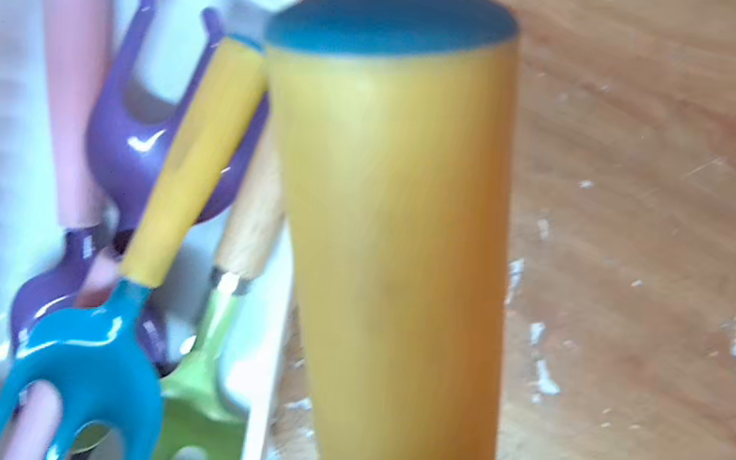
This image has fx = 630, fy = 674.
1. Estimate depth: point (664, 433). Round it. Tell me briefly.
It's roughly 11 inches from the lens.
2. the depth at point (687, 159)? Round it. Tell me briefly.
Maybe 10 inches.
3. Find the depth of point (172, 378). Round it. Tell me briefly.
The camera is 12 inches from point (172, 378).
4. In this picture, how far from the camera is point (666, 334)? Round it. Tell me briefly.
I'd say 11 inches.
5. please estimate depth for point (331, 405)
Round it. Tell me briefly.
Roughly 3 inches.
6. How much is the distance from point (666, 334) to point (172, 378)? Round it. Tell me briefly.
About 9 inches apart.
